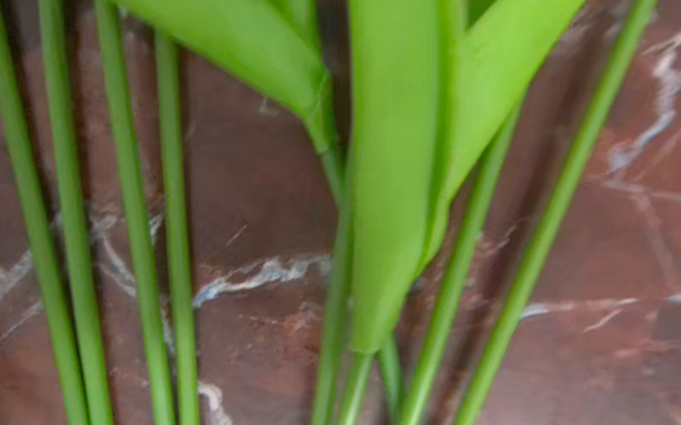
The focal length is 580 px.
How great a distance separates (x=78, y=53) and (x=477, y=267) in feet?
0.337

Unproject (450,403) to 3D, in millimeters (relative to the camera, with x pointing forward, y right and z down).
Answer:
(142, 26, 43)

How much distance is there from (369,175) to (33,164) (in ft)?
0.254

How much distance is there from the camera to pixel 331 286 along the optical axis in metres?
0.137

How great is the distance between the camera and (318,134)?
12.6 cm

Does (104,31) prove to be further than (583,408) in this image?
No

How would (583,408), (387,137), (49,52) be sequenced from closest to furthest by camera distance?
(387,137), (49,52), (583,408)

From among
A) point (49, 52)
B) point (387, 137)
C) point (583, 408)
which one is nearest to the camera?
point (387, 137)

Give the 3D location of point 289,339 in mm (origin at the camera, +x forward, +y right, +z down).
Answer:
(138, -12, 28)

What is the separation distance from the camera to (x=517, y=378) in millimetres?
143

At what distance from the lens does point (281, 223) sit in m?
0.135

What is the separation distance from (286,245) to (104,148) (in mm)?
47

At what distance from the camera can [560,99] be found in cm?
13.7

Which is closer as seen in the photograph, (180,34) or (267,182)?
(180,34)

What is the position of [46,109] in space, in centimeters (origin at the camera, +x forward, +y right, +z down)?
(12.9, -6.6, -2.2)

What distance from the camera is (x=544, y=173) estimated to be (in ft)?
0.453

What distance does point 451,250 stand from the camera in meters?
0.135

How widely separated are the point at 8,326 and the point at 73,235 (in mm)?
27

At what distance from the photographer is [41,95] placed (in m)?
0.129

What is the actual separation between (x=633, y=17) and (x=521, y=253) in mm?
55

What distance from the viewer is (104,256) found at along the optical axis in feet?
0.438
